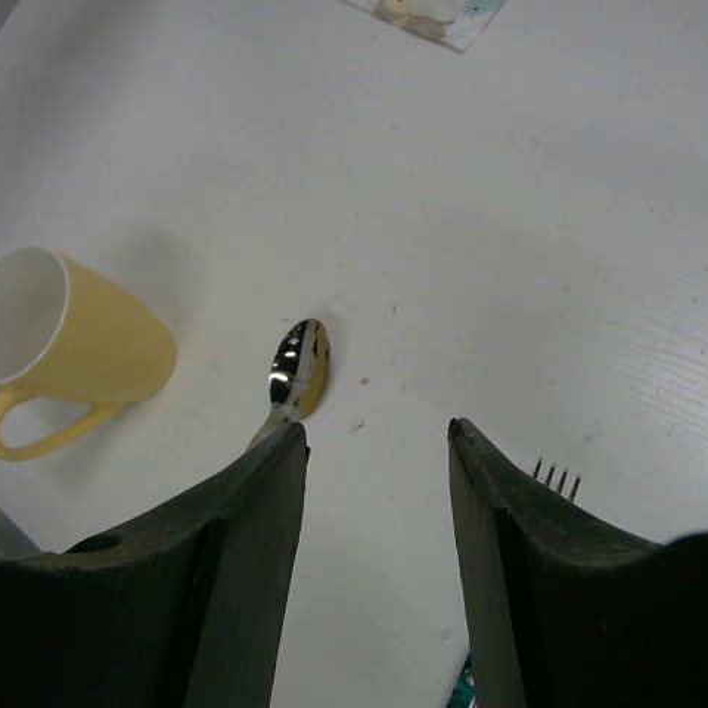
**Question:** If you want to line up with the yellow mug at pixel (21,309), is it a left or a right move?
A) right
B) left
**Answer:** B

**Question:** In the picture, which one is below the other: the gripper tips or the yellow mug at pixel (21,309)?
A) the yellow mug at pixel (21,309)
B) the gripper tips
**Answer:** B

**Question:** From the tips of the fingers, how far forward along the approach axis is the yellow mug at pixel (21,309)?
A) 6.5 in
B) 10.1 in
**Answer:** A

